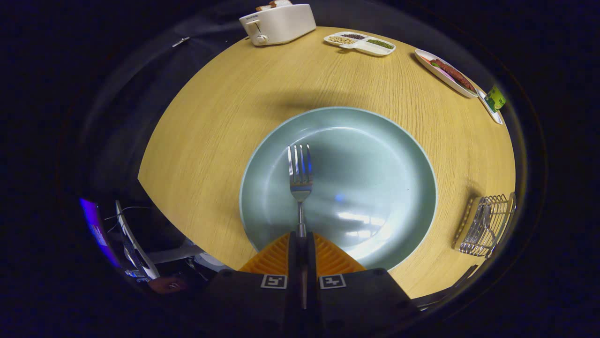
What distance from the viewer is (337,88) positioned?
0.640 feet

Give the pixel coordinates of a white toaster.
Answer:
(277, 23)

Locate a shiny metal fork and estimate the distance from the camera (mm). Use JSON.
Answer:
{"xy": [300, 173], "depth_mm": 161}

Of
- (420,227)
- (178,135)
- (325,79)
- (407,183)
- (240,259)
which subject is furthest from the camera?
(178,135)

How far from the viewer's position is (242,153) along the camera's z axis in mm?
197

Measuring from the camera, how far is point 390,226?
143 millimetres

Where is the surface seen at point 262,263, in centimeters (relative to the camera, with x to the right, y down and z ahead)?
(-2.7, 6.7, 8.3)

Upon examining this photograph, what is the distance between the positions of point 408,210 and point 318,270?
128 millimetres

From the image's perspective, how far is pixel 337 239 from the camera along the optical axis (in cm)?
15.3

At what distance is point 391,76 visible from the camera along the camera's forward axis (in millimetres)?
184

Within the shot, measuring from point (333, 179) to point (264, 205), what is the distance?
8.3 cm

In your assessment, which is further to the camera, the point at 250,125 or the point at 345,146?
the point at 250,125

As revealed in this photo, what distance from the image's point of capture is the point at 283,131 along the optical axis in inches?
6.09

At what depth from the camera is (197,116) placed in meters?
0.235

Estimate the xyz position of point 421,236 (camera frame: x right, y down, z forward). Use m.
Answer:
(0.122, 0.073, 0.112)

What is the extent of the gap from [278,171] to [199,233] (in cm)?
17.4

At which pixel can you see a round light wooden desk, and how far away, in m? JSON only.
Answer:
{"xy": [225, 117], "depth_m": 0.218}

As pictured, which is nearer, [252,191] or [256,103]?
[252,191]

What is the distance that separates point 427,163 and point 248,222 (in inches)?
7.90

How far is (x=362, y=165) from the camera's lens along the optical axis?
163 millimetres

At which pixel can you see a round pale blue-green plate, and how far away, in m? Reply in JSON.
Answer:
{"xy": [375, 141], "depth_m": 0.161}

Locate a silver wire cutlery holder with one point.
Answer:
(485, 226)
